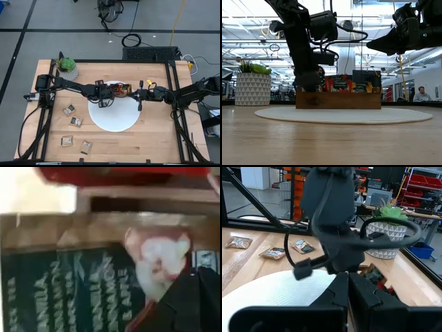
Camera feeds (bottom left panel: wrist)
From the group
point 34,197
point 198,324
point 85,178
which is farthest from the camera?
point 34,197

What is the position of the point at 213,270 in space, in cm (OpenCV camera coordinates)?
(3.9, 0.8, 9.9)

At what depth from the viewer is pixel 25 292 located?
0.106 m

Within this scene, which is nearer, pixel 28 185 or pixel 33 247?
pixel 33 247

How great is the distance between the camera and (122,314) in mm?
106

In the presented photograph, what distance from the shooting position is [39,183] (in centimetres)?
19.5

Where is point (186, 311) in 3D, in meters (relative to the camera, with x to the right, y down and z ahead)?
(0.019, 0.016, 0.068)

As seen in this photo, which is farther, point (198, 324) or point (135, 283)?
point (135, 283)

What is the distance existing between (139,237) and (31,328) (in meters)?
0.049

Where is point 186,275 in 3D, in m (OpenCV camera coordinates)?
(0.026, 0.009, 0.092)

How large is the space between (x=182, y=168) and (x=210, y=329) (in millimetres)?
53

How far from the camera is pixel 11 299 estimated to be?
0.106 meters

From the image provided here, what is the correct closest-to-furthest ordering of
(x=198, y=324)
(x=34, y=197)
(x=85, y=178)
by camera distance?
(x=198, y=324)
(x=85, y=178)
(x=34, y=197)

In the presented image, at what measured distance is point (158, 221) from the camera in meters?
0.102

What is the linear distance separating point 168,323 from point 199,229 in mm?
49

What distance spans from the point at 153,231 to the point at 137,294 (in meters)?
0.024

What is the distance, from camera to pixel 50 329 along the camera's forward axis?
0.107 metres

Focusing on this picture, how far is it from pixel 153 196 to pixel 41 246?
44 mm

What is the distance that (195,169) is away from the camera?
90mm

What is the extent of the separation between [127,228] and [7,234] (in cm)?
4.1

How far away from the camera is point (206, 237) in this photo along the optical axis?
0.331ft

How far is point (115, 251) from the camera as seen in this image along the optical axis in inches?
4.11

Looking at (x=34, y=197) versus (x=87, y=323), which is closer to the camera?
(x=87, y=323)
